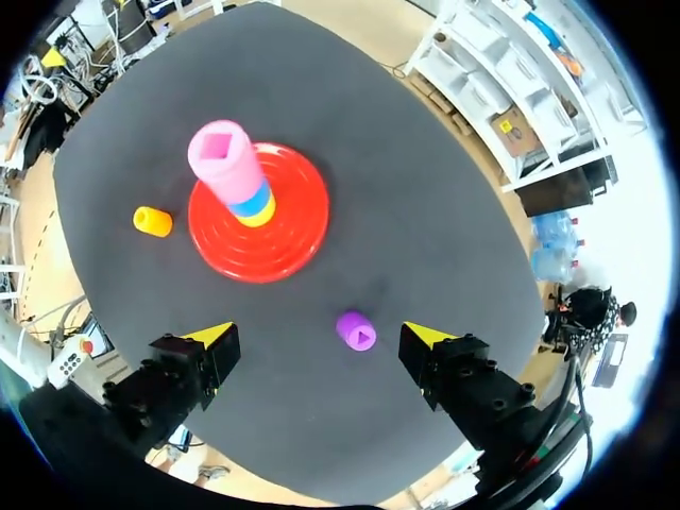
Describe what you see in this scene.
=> A dark grey table holds a red round plate with a stack of pink, blue and yellow pieces on it, plus a few small loose pieces nearby. Two black gripper fingers with yellow tips reach in from the bottom. Around the table are white shelves with bins, water bottles, cables and other equipment.
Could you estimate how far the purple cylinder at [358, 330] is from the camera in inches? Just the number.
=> 8.6
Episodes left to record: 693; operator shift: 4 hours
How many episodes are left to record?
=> There are 693 episodes left to record.
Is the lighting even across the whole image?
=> No, the right edge is washed out by bright light while the corners are black.
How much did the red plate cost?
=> Can't tell from the photo.
